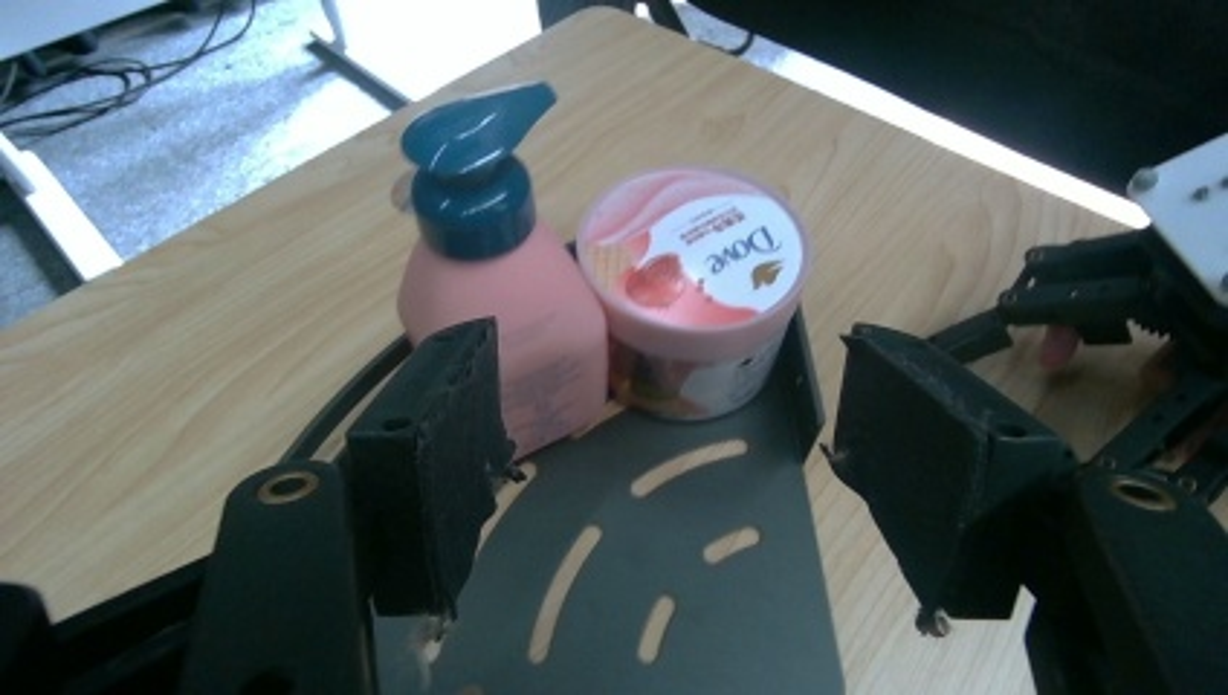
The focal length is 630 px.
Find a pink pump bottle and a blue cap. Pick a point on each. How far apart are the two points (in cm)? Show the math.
Pink pump bottle: pixel (493, 267), depth ~ 20.0 cm
Blue cap: pixel (470, 195), depth ~ 18.6 cm
Offset in the image plane ~ 2.0 cm
Depth offset = 20.0 - 18.6 = 1.4 cm
Total distance = sqrt(offset in the image plane**2 + depth offset**2) = sqrt(2.0**2 + 1.4**2) = 2.4 cm
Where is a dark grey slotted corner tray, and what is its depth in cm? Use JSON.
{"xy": [748, 641], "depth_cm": 23.4}
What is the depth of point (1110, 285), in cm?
25.0
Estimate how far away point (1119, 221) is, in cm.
36.7
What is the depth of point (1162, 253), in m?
0.23
